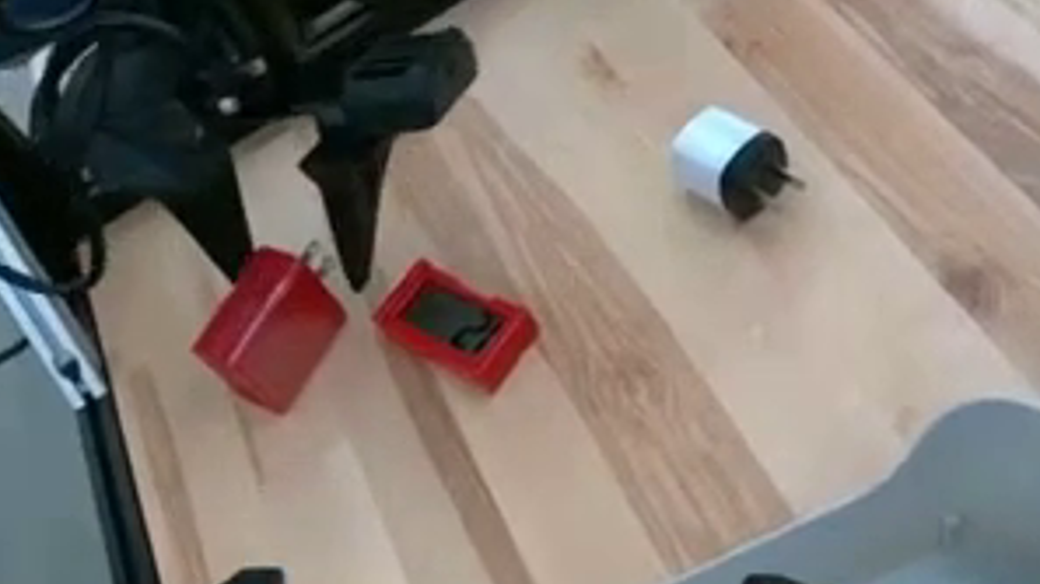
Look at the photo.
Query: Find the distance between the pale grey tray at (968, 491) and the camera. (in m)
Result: 0.335
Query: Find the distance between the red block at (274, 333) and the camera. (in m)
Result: 0.478
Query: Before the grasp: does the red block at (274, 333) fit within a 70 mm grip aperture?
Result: Yes.
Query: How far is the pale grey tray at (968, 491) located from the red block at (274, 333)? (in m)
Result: 0.271
